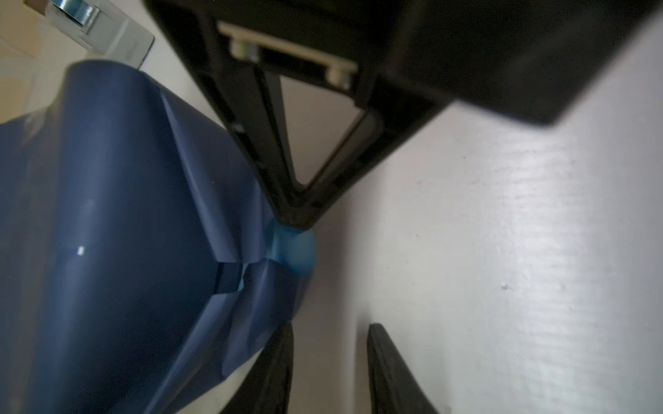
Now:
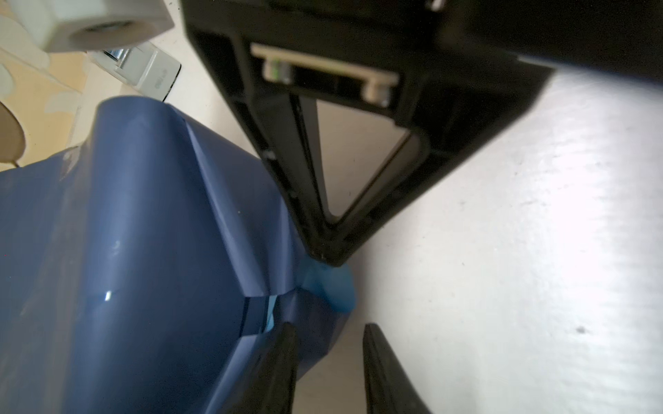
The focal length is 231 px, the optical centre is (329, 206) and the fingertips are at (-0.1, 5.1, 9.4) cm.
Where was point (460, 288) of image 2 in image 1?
[414, 256]
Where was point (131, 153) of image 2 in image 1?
[104, 117]
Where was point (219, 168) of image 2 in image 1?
[192, 138]
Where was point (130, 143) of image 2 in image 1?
[103, 106]
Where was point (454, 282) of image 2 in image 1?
[409, 251]
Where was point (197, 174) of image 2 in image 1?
[171, 142]
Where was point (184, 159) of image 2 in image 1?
[158, 126]
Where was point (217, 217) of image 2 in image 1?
[190, 185]
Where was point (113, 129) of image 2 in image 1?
[85, 93]
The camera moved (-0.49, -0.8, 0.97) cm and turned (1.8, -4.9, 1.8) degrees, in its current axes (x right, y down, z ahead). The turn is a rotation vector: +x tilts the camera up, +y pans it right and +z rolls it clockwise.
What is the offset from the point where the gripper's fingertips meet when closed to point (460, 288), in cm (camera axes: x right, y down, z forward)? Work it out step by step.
Same point in image 1: (414, 256)
Lens distortion: small
Without the rotation = (414, 256) rotated by (-1.8, 4.9, -1.8) degrees = (440, 263)
Parallax in y = 263 - 288 = -25 px
Pixels from centre = 263 - 206 = 57 px
Depth = (focal length * move down - pixels from centre * move ahead) / parallax = (231 * (-0.8) - 57 * 0.97) / (-25) = (-184.8 - 55.29) / (-25) = -240.09 / (-25) = 9.6 cm
Right of the camera: about 5.4 cm
Down from the camera: about 3.2 cm
From the fingertips = (right, down, depth) - fingertips = (5.4, 3.2, 9.6) - (-0.1, 5.1, 9.4) = (5.5, -1.9, 0.2) cm
If I closed now, would that point be between the fingertips? no
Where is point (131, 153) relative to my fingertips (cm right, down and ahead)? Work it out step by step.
Same point in image 1: (104, 117)
Lens distortion: small, but non-square pixels can throw off triangulation
Depth by eye: about 7.8 cm
Right of the camera = (x - centre x) * depth / focal length = (131 - 329) * 7.8 / 231 = -6.7 cm
Down from the camera = (y - centre y) * depth / focal length = (153 - 206) * 7.8 / 231 = -1.8 cm
From the fingertips = (right, down, depth) - fingertips = (-6.7, -1.8, 7.8) - (-0.1, 5.1, 9.4) = (-6.6, -6.9, -1.6) cm
If I closed now, would that point be between the fingertips? no
